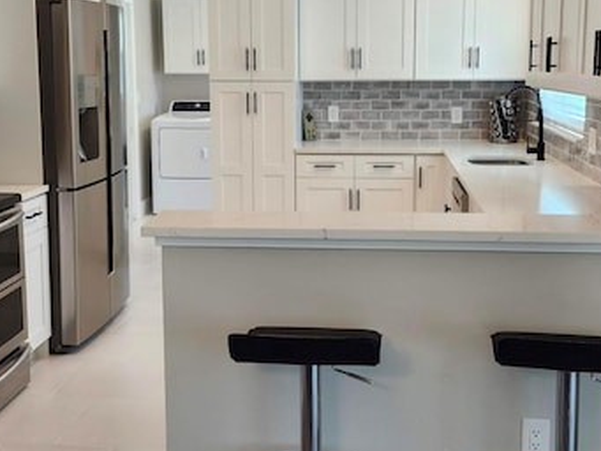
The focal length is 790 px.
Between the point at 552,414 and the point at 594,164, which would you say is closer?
the point at 552,414

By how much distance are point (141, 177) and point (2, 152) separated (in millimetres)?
3630

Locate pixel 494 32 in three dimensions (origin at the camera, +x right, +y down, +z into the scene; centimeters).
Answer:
(131, -130, 522)

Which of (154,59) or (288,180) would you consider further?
(154,59)

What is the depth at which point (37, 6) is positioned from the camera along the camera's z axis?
3822 millimetres

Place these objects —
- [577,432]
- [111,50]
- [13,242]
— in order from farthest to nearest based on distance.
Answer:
[111,50]
[13,242]
[577,432]

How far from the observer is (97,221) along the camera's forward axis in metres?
4.27

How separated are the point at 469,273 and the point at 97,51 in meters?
2.71

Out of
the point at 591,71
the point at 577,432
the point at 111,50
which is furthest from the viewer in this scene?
the point at 111,50

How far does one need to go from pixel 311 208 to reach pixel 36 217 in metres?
2.09

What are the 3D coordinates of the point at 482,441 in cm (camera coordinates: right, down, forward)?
(52, 62, 230)

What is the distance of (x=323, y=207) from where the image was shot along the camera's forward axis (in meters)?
5.43

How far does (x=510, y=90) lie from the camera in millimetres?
5574

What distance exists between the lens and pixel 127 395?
3.66m

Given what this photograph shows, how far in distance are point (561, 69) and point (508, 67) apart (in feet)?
7.14

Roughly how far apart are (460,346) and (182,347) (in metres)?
0.81

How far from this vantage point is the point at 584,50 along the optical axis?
9.13 feet

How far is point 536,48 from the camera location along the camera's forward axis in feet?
12.1

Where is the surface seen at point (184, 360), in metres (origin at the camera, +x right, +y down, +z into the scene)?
(-0.34, 0.39, 2.34)

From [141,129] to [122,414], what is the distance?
177 inches

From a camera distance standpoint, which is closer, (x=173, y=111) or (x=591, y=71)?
(x=591, y=71)

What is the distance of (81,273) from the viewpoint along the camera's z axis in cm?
415

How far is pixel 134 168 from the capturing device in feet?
24.0
